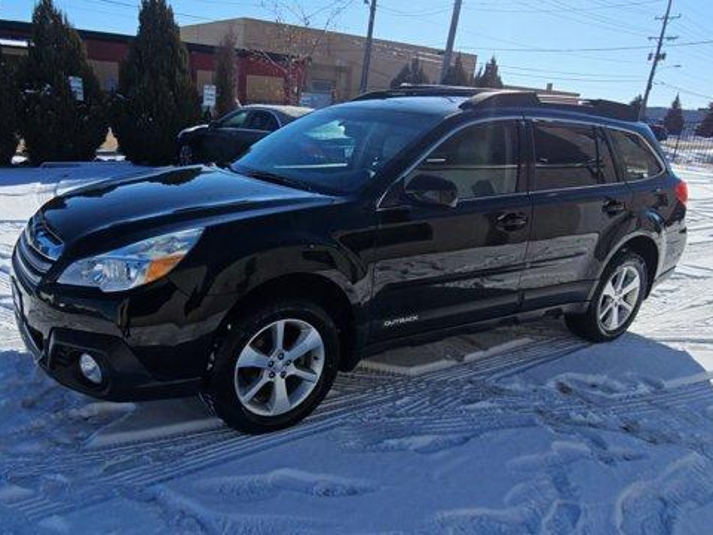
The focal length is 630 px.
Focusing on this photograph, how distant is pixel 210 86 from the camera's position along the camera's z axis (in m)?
15.7

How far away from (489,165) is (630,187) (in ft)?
4.80

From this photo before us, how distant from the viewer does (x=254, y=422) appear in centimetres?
318

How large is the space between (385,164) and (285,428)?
5.06ft

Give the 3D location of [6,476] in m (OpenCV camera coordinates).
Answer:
(-1.53, 0.91, 2.73)

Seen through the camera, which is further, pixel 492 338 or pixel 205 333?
pixel 492 338

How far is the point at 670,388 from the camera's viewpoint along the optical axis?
13.9ft

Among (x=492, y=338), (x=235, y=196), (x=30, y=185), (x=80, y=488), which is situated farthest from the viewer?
(x=30, y=185)

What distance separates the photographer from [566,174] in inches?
169

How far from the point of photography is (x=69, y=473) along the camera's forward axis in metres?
2.80

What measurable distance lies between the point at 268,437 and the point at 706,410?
2710 millimetres

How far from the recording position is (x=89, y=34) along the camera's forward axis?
32121mm

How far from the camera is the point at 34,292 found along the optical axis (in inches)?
116

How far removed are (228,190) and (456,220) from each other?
1.31 metres

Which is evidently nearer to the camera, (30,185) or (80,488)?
(80,488)

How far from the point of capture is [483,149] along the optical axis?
3.90 m

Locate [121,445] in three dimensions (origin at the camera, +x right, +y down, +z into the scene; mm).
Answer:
(-1145, 863, 3052)

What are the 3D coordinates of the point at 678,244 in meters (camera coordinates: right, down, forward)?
(2.65, -0.19, 5.23)

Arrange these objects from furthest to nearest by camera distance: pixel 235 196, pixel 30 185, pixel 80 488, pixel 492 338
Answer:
pixel 30 185
pixel 492 338
pixel 235 196
pixel 80 488

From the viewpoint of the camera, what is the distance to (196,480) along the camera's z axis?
2847 mm

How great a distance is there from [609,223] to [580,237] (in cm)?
34

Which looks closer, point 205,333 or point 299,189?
point 205,333

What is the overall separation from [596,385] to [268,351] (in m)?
2.29
